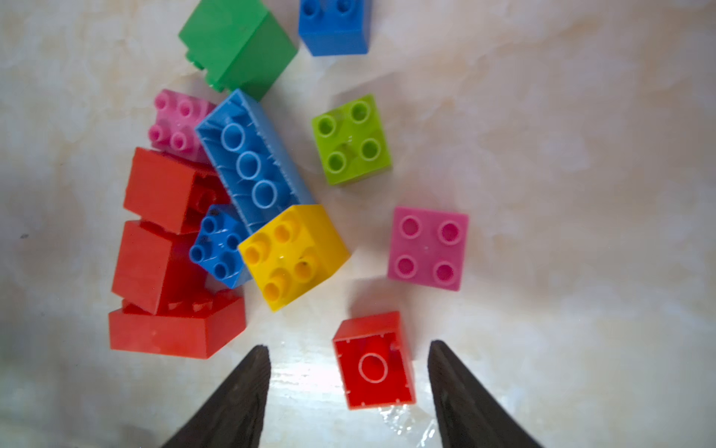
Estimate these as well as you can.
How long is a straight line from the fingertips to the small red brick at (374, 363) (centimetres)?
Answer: The small red brick at (374, 363) is 2.9 centimetres away.
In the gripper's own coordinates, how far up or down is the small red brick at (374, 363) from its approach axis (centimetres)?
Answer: The TCP, moving up or down in the end effector's frame to center on the small red brick at (374, 363), needs to go 2.2 centimetres down.
